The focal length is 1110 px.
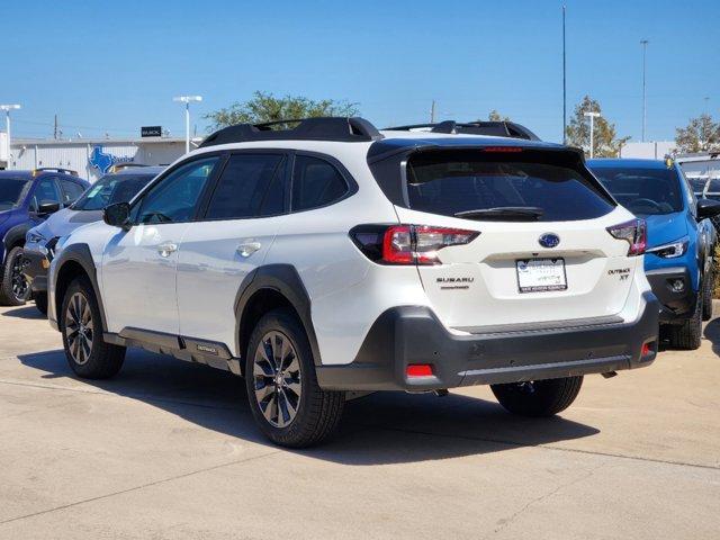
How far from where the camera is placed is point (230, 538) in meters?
4.91

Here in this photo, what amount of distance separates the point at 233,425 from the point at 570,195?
2654 millimetres

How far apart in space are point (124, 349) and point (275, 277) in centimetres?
289

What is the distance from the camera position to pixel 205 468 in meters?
6.14

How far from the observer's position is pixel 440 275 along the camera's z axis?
5824 millimetres

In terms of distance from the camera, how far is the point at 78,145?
214ft

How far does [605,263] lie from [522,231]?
68 centimetres

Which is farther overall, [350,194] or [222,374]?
[222,374]

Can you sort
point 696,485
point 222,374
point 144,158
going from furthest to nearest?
point 144,158
point 222,374
point 696,485

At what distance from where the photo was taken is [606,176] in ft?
37.5

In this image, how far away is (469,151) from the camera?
6230 mm

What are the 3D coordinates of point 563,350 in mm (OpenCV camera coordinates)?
(1126, 446, 6152)

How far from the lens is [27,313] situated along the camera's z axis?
46.4ft

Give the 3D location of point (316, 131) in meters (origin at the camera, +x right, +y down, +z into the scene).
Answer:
(-0.27, -0.86, 6.89)

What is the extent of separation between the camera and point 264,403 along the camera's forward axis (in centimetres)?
670

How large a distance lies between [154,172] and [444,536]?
413 inches

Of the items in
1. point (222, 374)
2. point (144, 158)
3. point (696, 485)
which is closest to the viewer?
point (696, 485)

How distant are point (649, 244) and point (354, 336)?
5051 mm

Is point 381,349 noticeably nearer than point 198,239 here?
Yes

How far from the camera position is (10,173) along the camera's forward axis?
15.9 meters

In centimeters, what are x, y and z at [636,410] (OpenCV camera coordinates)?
(194, 98, 778)

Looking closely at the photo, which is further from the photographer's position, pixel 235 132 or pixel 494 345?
pixel 235 132

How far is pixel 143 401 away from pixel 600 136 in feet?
216
